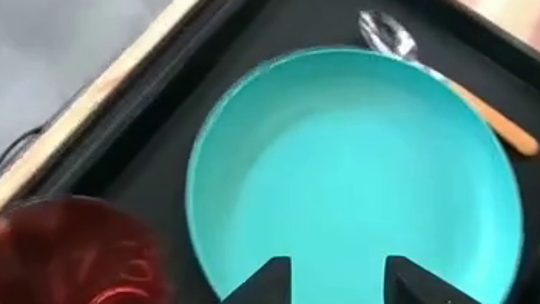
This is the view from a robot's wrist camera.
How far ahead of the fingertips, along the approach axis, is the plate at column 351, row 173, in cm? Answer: 29.3 cm.
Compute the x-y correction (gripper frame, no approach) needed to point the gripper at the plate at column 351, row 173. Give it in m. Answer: Right 0.032 m / down 0.068 m.
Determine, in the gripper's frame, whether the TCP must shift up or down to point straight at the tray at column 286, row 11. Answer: Up.
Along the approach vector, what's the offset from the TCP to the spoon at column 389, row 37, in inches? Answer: 14.4 in.
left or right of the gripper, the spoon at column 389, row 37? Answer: Right.
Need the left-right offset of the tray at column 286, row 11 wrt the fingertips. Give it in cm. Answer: Left 2.3 cm.
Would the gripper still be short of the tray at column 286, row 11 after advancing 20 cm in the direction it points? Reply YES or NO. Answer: YES.
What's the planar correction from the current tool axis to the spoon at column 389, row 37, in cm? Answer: Right 6.9 cm / up 3.5 cm.
